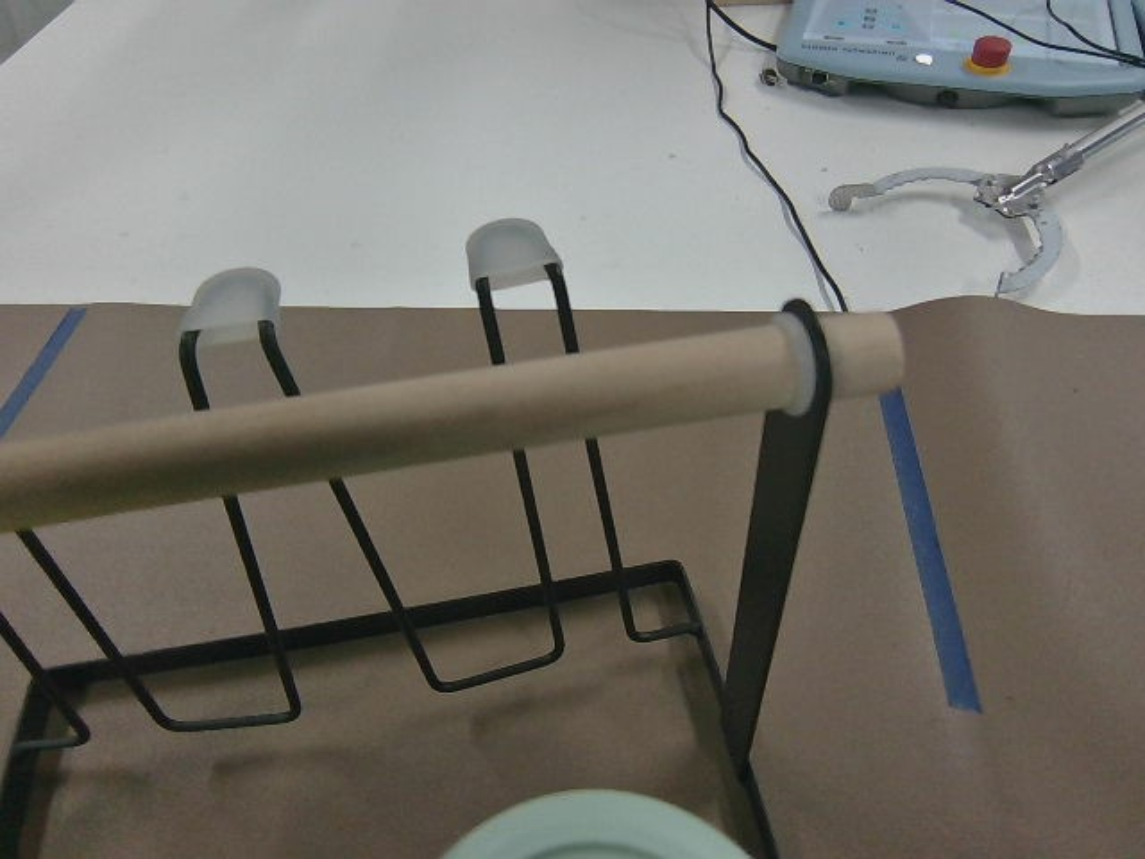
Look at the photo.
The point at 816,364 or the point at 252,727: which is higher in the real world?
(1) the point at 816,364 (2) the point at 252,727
(1)
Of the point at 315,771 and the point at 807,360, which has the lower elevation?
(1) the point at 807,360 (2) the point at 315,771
(2)
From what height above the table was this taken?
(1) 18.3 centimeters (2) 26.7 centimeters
(2)
